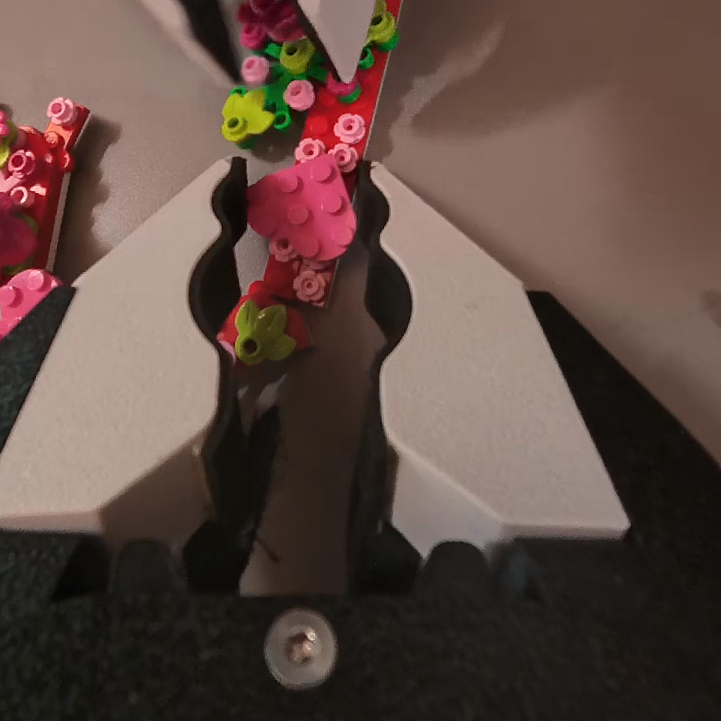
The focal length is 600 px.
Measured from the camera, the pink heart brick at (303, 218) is 132 mm away.
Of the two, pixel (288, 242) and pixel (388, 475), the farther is pixel (288, 242).
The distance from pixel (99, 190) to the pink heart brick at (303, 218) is 64 mm.
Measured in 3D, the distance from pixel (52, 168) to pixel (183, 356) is 97 mm.
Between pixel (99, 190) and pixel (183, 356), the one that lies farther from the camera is pixel (99, 190).
